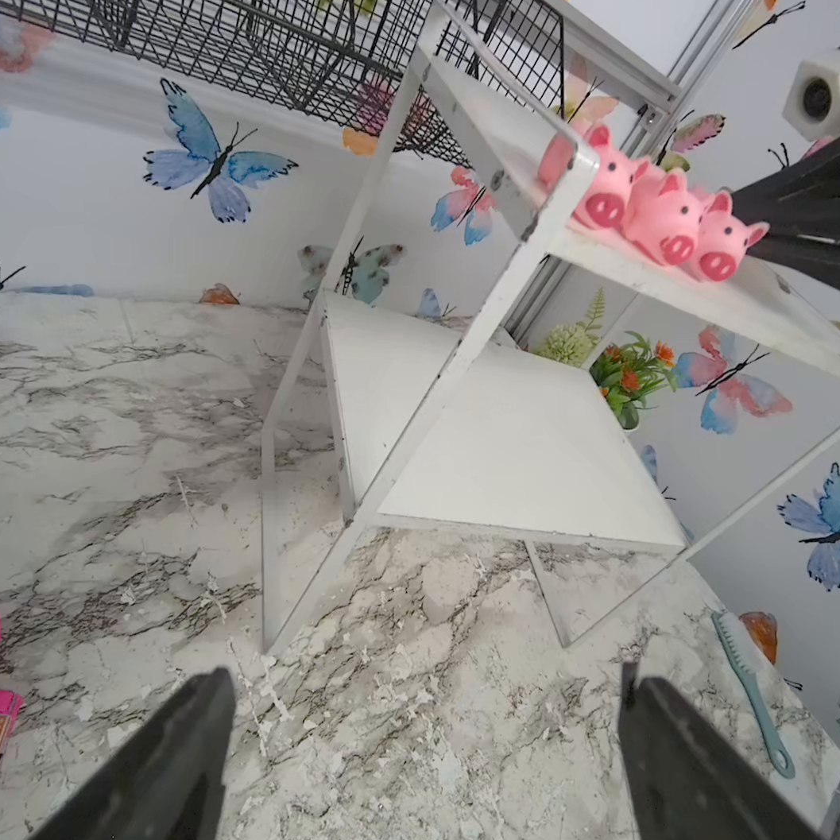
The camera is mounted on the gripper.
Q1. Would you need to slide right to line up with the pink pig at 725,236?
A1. Yes

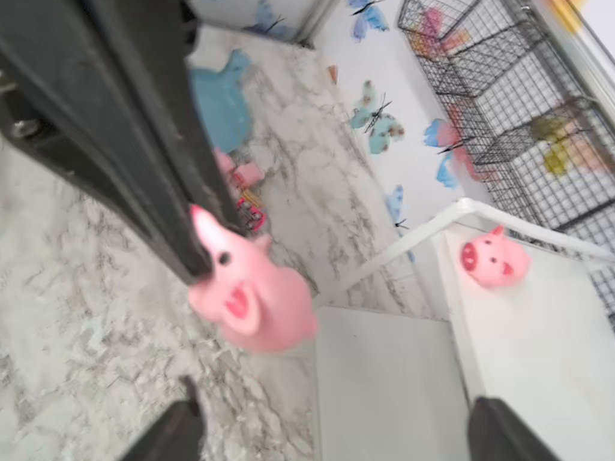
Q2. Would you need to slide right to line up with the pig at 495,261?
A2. Yes

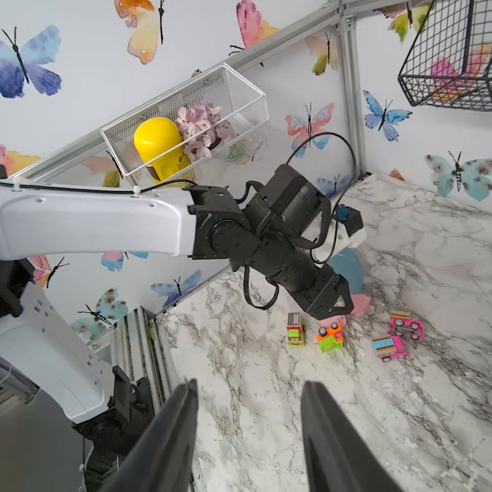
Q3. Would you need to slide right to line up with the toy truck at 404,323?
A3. Yes

